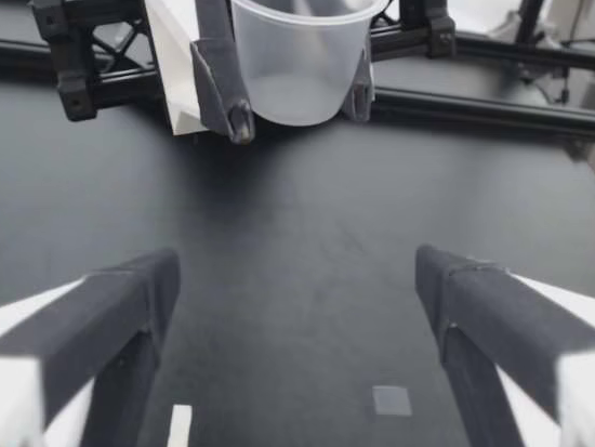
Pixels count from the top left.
Operator: Is the surface at <241, 405> farther from the camera than the surface at <513, 125>, or is it the other way around?
Robot: the surface at <513, 125>
Operator: What depth does the camera see the surface at <420, 208> at?
Robot: 493 mm
Operator: From the camera, how far is the surface at <256, 205>?
Robot: 471 mm
Operator: From this vantage point, how far off is the surface at <235, 436>?
Robot: 321 mm
Operator: Compare the surface at <181, 430> with the surface at <409, 328>: which one is closer to the camera?
Robot: the surface at <181, 430>
Operator: Kindly provide the distance between the surface at <235, 436> and the surface at <181, 430>.
Robot: 25 mm
